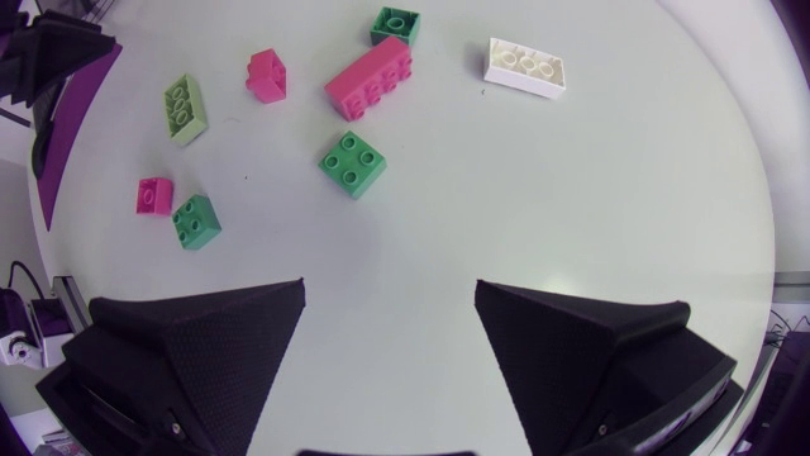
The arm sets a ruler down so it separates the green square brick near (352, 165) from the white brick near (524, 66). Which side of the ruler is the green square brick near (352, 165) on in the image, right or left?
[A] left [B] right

A

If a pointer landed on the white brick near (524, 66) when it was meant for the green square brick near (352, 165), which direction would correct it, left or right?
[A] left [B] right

A

